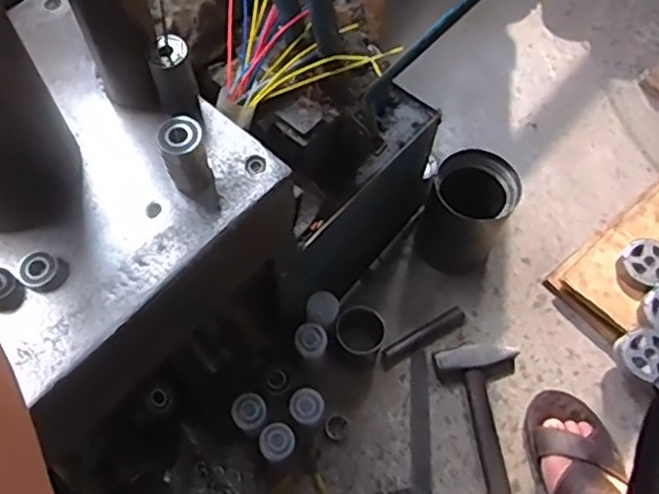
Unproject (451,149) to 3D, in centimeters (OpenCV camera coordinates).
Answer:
(21.1, -17.1, 113.1)

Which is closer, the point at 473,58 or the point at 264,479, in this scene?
the point at 264,479

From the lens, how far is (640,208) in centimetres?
104.2

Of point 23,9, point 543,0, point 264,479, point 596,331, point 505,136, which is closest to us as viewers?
point 23,9

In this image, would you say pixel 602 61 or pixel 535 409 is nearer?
pixel 535 409

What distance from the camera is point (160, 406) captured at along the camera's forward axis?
80.1cm

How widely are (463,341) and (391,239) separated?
192 mm

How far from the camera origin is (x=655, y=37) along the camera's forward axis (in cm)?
127.0

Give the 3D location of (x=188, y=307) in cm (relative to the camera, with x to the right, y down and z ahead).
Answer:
(-20.0, 8.6, 87.8)

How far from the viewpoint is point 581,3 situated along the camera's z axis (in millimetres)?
1315

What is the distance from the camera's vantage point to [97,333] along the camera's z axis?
1.677 ft

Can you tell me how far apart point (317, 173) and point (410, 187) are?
0.274 metres

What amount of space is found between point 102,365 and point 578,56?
1.034 metres

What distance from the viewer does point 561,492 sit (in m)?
0.850

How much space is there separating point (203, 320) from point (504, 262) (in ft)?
1.602

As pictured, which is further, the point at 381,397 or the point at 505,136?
the point at 505,136

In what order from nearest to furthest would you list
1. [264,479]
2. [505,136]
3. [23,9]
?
[23,9], [264,479], [505,136]

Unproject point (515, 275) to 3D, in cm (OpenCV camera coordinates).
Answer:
(29.0, 4.4, 102.6)

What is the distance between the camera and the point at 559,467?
85.0 cm

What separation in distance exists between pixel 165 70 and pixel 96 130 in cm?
10.6

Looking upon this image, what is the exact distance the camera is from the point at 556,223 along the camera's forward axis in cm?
107.1

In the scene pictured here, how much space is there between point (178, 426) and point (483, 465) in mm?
423

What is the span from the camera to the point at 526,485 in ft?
2.905
